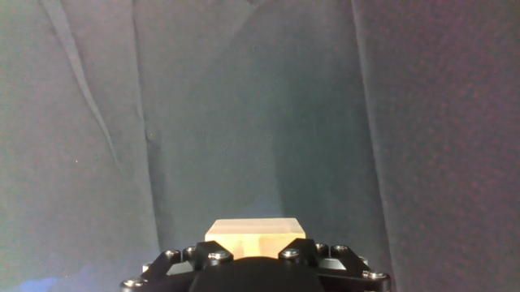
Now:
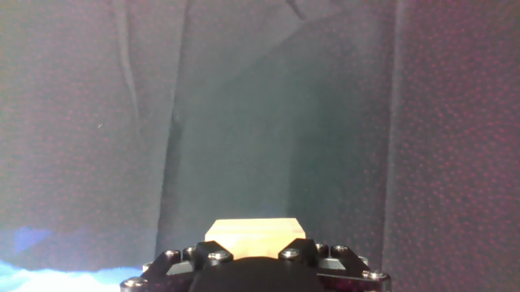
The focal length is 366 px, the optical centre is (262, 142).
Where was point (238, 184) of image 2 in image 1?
[228, 186]
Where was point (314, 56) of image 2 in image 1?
[274, 39]
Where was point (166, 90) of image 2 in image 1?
[133, 109]
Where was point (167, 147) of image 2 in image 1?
[149, 166]
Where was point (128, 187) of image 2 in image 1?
[120, 215]
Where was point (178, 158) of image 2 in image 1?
[162, 175]
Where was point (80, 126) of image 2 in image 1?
[57, 165]
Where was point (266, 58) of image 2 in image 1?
[227, 53]
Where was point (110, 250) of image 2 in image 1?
[118, 280]
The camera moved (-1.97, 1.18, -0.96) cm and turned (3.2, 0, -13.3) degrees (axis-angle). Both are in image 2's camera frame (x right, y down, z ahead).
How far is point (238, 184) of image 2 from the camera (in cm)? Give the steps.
Same point in image 1: (228, 186)
Lens distortion: small
Corrected for the turn = (228, 186) rotated by (-3.2, 0, 13.3) degrees = (216, 198)
Parallax in x = 216 − 238 = -22 px
Pixels from centre = 216 − 262 = -46 px
Depth = (focal length × move right − pixels from centre × move ahead) / parallax = (366 × (-1.97) − (-46) × (-0.96)) / (-22) = (-721.02 − 44.16) / (-22) = -765.18 / (-22) = 34.8 cm
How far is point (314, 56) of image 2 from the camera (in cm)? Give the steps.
Same point in image 1: (274, 39)
Lens distortion: small
Corrected for the turn = (274, 39) rotated by (-3.2, 0, 13.3) degrees = (295, 66)
Parallax in x = 295 − 314 = -19 px
Pixels from centre = 295 − 262 = 33 px
Depth = (focal length × move right − pixels from centre × move ahead) / parallax = (366 × (-1.97) − 33 × (-0.96)) / (-19) = (-721.02 − (-31.68)) / (-19) = -689.34 / (-19) = 36.3 cm
